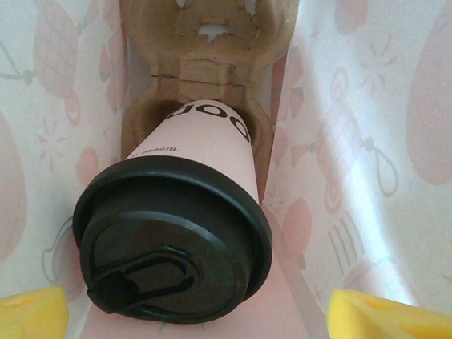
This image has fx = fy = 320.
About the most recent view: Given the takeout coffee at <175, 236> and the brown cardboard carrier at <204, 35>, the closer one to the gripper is the takeout coffee.
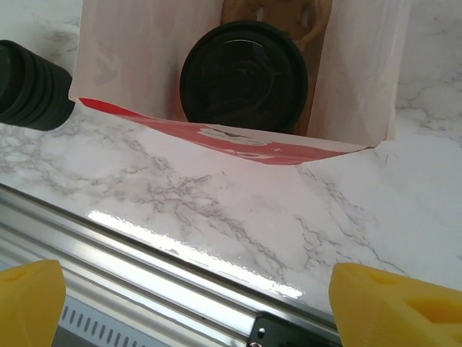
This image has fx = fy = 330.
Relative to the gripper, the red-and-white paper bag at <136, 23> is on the left.
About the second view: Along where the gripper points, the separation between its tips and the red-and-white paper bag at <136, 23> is 11 cm.
